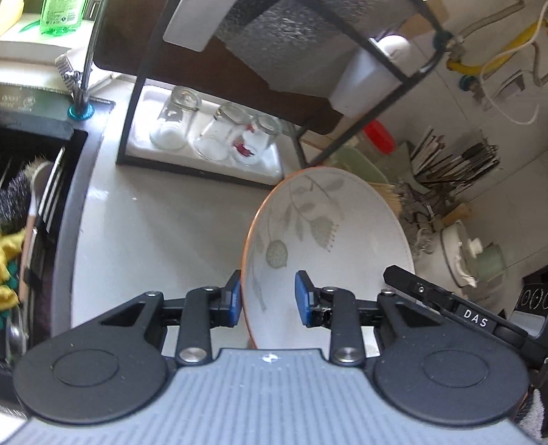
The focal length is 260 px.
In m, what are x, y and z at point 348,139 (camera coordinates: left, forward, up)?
(-0.111, 0.371, 0.124)

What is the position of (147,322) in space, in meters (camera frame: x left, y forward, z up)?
(0.039, 0.071, -0.031)

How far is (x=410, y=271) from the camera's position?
0.227 metres

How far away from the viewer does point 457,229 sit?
0.558 m

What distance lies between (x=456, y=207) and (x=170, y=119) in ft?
4.205

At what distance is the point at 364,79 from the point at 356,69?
0.017 m

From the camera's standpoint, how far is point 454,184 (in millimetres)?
700

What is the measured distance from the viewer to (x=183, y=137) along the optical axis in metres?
0.387

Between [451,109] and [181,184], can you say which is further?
[451,109]

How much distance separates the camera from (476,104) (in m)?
0.512

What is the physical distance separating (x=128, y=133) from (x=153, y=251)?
15.0 cm

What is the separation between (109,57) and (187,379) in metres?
0.377

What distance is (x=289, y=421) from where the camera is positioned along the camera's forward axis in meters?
0.041

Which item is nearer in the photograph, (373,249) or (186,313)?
(186,313)

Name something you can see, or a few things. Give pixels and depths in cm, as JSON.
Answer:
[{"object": "black sink", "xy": [64, 229], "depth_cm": 24.2}, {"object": "pale glossy countertop", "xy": [159, 220], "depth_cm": 32.8}, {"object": "black metal-framed rack", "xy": [131, 106], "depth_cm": 23.9}]

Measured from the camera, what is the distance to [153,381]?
0.047 m

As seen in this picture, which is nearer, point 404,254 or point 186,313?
point 186,313

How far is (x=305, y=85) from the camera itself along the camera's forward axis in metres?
0.294
